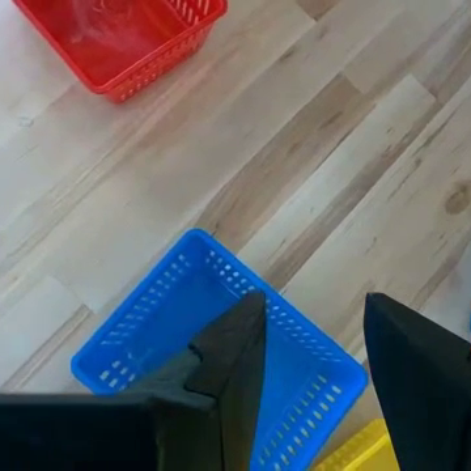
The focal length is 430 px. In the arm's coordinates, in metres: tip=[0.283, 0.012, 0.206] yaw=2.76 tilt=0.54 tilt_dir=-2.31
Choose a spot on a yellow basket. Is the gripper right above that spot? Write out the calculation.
Yellow basket: pixel (369, 438)
Where the gripper would land: (240, 308)
Offset right in the picture ≈ 0.091 m
Offset up in the picture ≈ -0.093 m
Picture right, in the arm's axes = (cos(yaw), sin(yaw)) = (cos(2.76), sin(2.76)) = (-0.928, 0.372)
Picture up, in the arm's axes = (-sin(yaw), cos(yaw)) = (-0.372, -0.928)
Move = offset right * picture right + offset up * picture up = 0.091 * (-0.928, 0.372) + (-0.093) * (-0.372, -0.928) = (-0.050, 0.120) m
New position = tip + move = (0.283, 0.012) + (-0.050, 0.120) = (0.233, 0.132) m
Length of the move = sqrt((-0.050)^2 + 0.120^2) = 0.130 m
Lined up (within 0.02 m)? 0.130 >= 0.02, so no
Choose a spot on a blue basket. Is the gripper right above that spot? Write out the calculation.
Blue basket: pixel (198, 281)
Where the gripper would land: (240, 308)
Offset right in the picture ≈ -0.033 m
Offset up in the picture ≈ 0.020 m
Picture right, in the arm's axes = (cos(yaw), sin(yaw)) = (cos(2.76), sin(2.76)) = (-0.928, 0.372)
Picture up, in the arm's axes = (-sin(yaw), cos(yaw)) = (-0.372, -0.928)
Move = offset right * picture right + offset up * picture up = -0.033 * (-0.928, 0.372) + 0.020 * (-0.372, -0.928) = (0.023, -0.031) m
New position = tip + move = (0.283, 0.012) + (0.023, -0.031) = (0.306, -0.019) m
Length of the move = sqrt(0.023^2 + (-0.031)^2) = 0.039 m
Lined up (within 0.02 m)? 0.039 >= 0.02, so no
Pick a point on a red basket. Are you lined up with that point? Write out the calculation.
Red basket: pixel (122, 39)
Where the gripper would land: (240, 308)
Offset right in the picture ≈ -0.096 m
Offset up in the picture ≈ 0.209 m
Picture right, in the arm's axes = (cos(yaw), sin(yaw)) = (cos(2.76), sin(2.76)) = (-0.928, 0.372)
Picture up, in the arm's axes = (-sin(yaw), cos(yaw)) = (-0.372, -0.928)
Move = offset right * picture right + offset up * picture up = -0.096 * (-0.928, 0.372) + 0.209 * (-0.372, -0.928) = (0.011, -0.230) m
New position = tip + move = (0.283, 0.012) + (0.011, -0.230) = (0.294, -0.218) m
Length of the move = sqrt(0.011^2 + (-0.230)^2) = 0.230 m
Lined up (within 0.02 m)? 0.230 >= 0.02, so no
